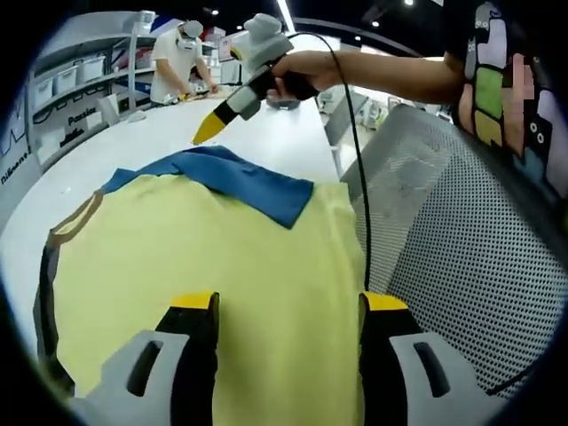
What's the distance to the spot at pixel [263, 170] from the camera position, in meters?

It's 0.273 m away.

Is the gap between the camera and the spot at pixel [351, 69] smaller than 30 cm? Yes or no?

yes

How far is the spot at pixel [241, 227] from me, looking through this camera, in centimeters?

It's 18.9 cm away.

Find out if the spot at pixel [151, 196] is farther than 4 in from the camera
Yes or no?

yes

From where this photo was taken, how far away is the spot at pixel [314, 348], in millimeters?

Approximately 106 mm.

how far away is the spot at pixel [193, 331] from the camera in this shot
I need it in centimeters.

Looks like 6.2 cm.

